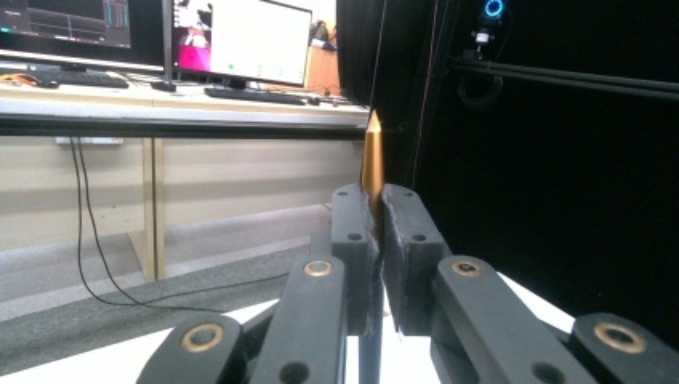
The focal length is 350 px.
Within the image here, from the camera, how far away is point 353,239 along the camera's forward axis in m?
0.079

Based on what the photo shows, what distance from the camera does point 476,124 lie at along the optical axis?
52.83 inches

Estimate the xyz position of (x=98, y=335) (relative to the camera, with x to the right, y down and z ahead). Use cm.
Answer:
(-79.8, 47.5, 113.9)

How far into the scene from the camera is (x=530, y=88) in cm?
116.3

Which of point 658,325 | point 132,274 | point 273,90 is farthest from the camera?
point 273,90

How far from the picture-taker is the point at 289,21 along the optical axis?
5.321 feet

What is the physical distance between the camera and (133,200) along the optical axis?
4.097ft

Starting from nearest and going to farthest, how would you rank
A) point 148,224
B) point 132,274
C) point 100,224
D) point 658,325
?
point 658,325 < point 100,224 < point 148,224 < point 132,274

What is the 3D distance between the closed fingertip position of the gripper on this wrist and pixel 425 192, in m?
1.466

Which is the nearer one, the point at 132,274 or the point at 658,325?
the point at 658,325

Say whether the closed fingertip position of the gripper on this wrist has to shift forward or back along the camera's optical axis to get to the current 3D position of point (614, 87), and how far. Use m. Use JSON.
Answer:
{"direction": "forward", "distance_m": 0.830}

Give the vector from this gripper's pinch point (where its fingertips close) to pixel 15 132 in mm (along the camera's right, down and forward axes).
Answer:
(-666, -129, 584)

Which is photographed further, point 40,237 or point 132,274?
point 132,274

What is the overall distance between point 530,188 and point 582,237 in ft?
0.710

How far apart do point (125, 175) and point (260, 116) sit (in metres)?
0.516

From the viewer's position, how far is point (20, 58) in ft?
3.847

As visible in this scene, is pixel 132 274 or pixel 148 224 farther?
pixel 132 274

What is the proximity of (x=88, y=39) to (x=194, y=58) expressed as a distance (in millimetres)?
365

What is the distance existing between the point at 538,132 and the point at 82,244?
1.639 m

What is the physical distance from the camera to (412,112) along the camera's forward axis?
1382 mm

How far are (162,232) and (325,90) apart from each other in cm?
121.5

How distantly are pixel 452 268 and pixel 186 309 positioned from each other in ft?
4.773

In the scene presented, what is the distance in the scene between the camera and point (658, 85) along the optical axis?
34.62 inches

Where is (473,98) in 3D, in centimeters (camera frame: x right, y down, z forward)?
(52.2, -36.6, 135.4)

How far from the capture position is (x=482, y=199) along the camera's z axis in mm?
1336

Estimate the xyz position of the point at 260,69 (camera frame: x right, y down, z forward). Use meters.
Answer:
(-0.374, -0.576, 1.631)

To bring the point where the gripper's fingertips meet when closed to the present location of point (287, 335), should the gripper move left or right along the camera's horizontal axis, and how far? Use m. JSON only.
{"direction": "left", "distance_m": 0.018}
